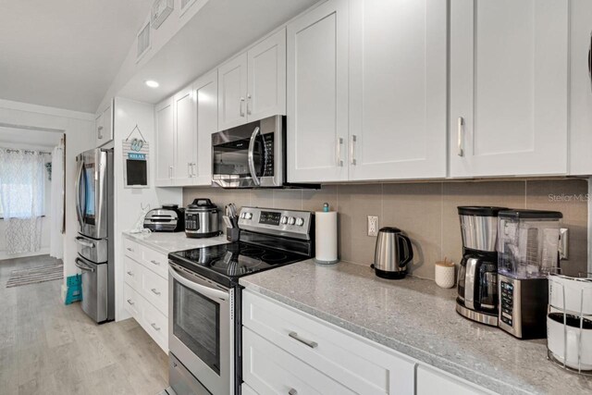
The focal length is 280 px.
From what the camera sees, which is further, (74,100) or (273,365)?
(74,100)

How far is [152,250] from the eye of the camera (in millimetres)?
2305

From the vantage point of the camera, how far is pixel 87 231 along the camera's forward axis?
304 centimetres

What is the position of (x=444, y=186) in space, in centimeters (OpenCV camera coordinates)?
(68, -5, 130)

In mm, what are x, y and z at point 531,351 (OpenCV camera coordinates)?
(611, 401, 738)

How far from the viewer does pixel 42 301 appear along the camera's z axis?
3.53 metres

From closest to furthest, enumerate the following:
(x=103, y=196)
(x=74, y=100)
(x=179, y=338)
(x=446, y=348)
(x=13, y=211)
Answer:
(x=446, y=348) → (x=179, y=338) → (x=103, y=196) → (x=74, y=100) → (x=13, y=211)

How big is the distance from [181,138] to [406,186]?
208 cm

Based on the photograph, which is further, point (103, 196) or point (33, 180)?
point (33, 180)

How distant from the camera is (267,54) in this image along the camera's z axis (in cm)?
172

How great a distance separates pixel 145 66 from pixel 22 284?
411cm

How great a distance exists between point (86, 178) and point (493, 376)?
12.1 ft

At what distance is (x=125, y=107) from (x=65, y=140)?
4.53 feet

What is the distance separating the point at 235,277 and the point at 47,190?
271 inches

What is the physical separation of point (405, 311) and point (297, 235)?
3.00ft

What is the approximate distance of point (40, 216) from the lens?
5973mm

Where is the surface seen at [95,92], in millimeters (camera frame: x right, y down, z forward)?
(-2320, -1211, 3291)

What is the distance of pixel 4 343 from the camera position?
2543mm

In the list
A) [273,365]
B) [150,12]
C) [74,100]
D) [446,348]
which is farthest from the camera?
[74,100]

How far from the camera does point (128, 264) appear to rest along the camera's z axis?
9.26ft

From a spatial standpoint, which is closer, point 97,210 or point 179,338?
point 179,338

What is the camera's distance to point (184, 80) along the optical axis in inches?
96.7

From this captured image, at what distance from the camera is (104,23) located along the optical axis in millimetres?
2395
